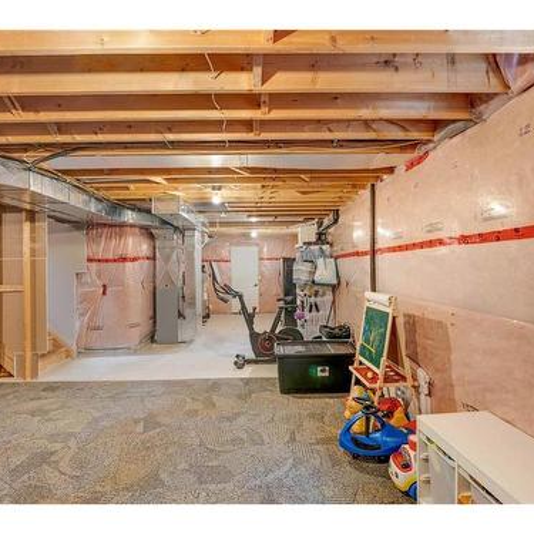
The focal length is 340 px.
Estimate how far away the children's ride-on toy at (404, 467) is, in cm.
188.2
